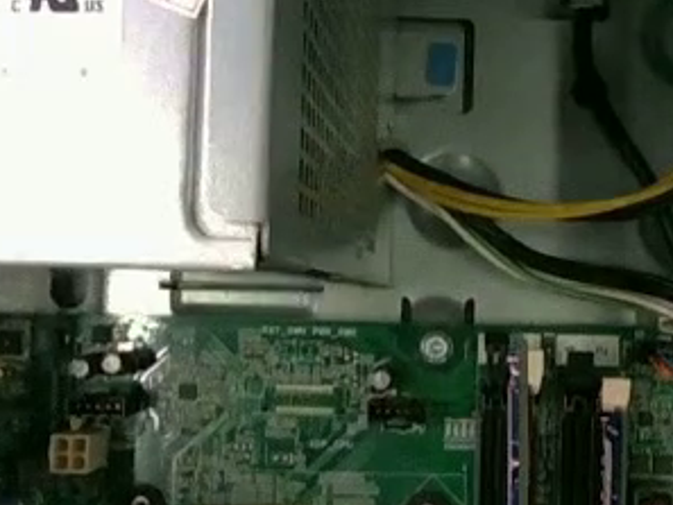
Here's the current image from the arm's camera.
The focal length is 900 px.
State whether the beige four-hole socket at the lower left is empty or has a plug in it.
Empty, nothing plugged in
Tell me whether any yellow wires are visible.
Yes, yellow wires are visible on the right side.
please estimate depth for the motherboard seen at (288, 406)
About 238 mm from the camera.
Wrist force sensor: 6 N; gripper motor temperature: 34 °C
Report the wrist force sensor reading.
The wrist force sensor reads 6 N.
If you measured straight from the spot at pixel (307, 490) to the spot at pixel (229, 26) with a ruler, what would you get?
Close to 162 mm.
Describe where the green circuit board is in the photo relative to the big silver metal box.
The green circuit board is below the silver metal box in the photo.
